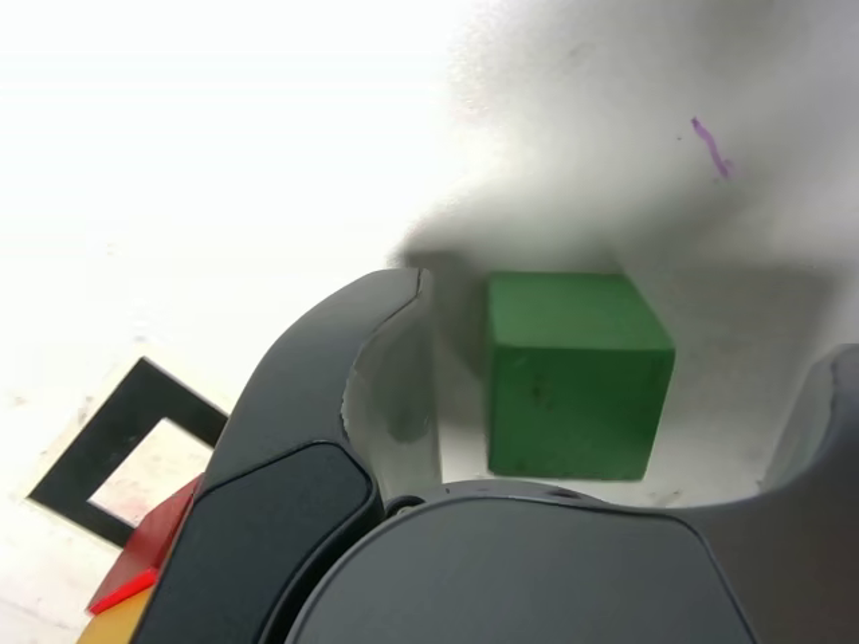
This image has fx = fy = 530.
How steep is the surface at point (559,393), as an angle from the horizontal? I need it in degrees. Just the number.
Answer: 2
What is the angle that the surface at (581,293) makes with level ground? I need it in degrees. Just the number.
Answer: 90
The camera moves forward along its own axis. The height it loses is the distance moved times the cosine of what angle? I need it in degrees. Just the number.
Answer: 29
